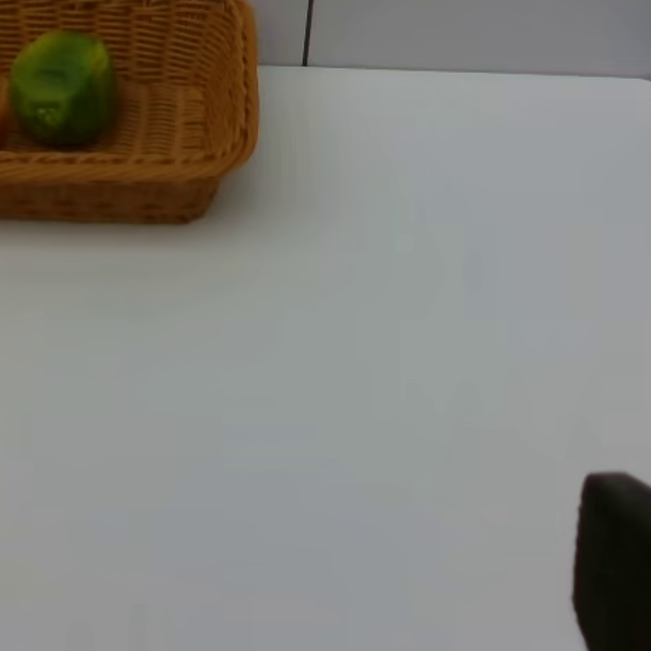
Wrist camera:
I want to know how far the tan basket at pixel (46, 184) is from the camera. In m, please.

0.494 m

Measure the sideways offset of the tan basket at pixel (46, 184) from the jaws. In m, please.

left 0.099 m

